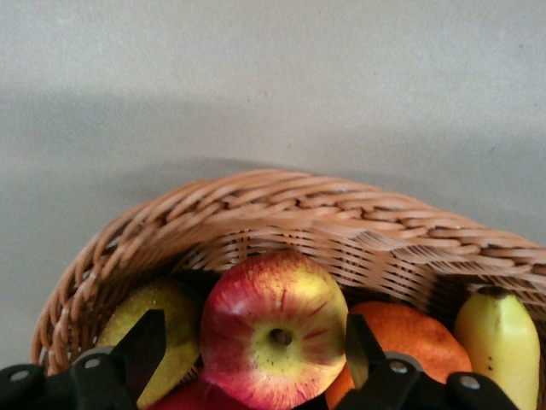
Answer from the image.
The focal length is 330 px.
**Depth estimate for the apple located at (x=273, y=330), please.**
Close to 148 millimetres.

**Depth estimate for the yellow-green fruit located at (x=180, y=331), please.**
Close to 158 millimetres.

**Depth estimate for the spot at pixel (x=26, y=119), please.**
Close to 185 millimetres.

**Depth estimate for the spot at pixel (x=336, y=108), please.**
Close to 176 millimetres.

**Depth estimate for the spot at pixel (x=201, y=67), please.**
Close to 173 millimetres.

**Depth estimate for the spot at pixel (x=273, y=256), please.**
Close to 157 millimetres.

